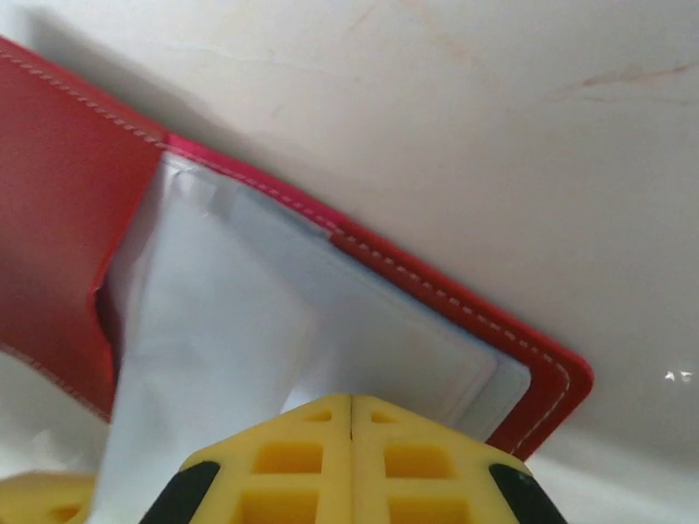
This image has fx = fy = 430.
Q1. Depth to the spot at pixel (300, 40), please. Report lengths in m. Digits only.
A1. 0.085

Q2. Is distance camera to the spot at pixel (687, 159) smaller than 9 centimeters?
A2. Yes.

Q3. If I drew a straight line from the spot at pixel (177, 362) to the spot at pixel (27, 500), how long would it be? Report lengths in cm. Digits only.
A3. 4.7

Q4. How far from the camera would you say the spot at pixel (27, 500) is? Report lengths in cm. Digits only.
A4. 10.6

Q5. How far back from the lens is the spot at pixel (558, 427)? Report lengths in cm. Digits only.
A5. 8.8

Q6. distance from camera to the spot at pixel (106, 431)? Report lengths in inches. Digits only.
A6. 6.2

